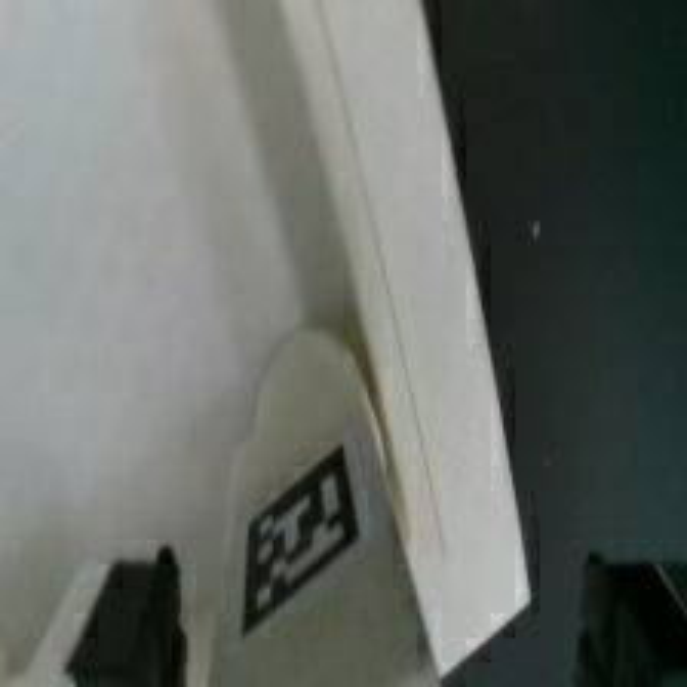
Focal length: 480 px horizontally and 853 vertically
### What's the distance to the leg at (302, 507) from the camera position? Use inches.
3.4in

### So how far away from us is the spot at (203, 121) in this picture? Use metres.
0.125m

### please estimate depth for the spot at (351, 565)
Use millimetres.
71mm

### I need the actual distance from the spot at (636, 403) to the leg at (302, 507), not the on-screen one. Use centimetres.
12.9cm

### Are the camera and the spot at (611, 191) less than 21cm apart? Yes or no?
yes

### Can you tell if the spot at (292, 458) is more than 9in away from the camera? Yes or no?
no

